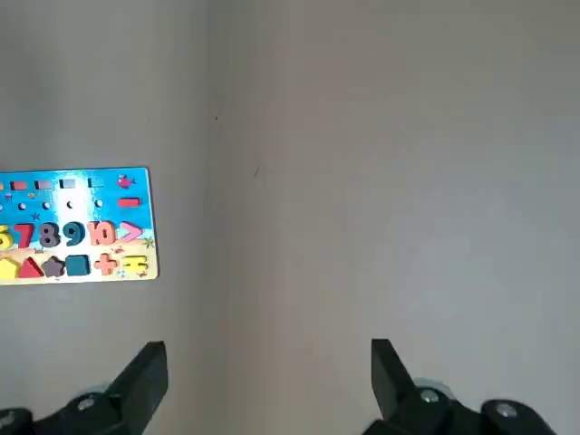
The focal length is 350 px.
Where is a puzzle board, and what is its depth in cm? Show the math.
Location: (77, 226)
Edges: (75, 169), (79, 281)
Apparent size = √((79 − 75)² + (281 − 169)²) = 112 px
Real size ≈ 17.9 cm
Distance from the camera = focal length × real size / apparent size = 350 × 17.9 / 112 = 55.9 cm
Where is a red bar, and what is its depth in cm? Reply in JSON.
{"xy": [125, 201], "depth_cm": 54.5}
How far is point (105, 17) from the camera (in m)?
0.506
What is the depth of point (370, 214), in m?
0.546
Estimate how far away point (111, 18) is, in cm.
50.6
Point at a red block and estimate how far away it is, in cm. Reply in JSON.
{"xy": [29, 271], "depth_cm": 56.2}
